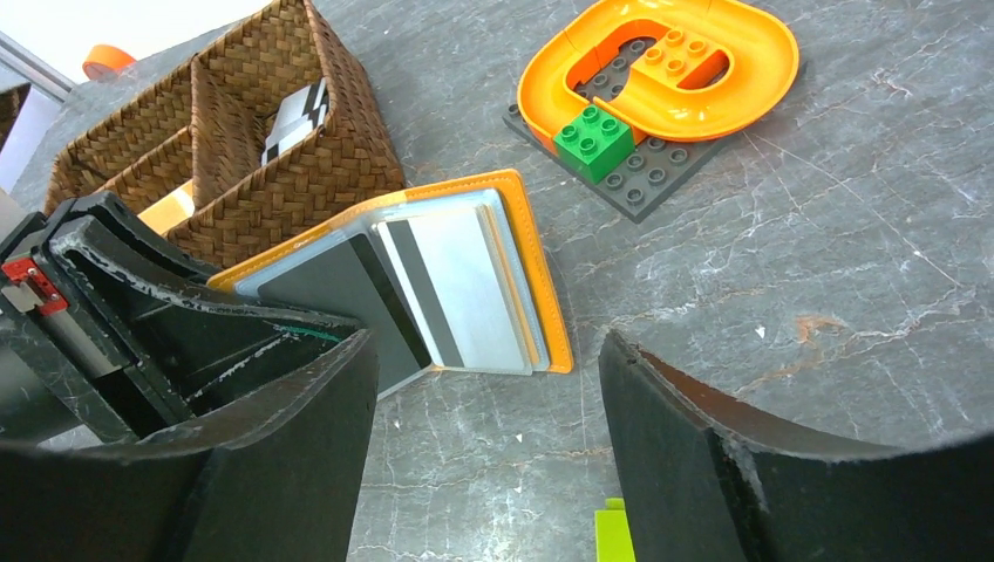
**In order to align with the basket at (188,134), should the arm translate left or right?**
Left.

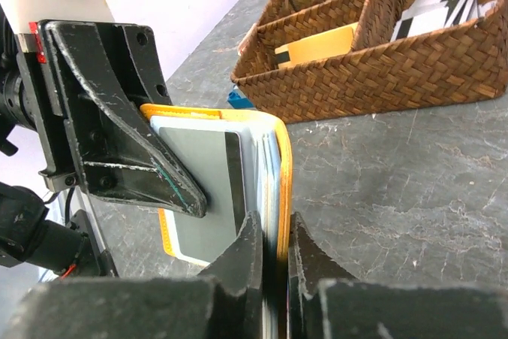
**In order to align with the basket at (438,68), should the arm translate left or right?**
Right.

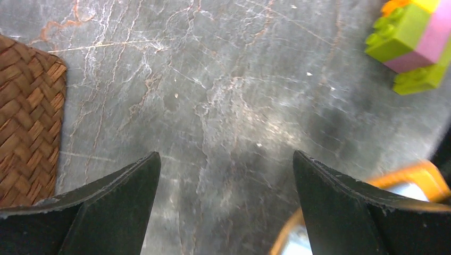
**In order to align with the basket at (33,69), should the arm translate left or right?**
Left.

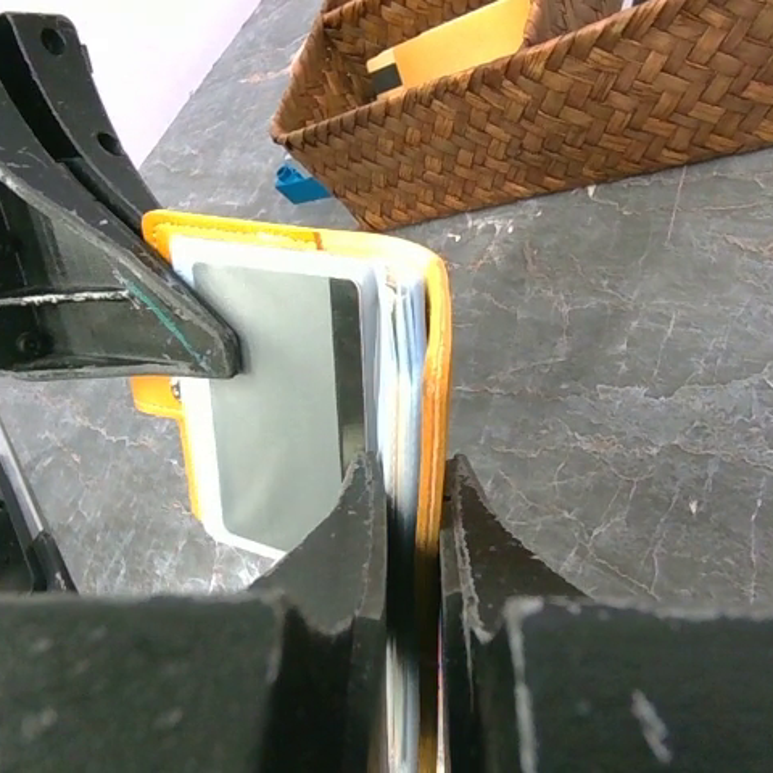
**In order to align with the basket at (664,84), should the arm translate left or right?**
Right.

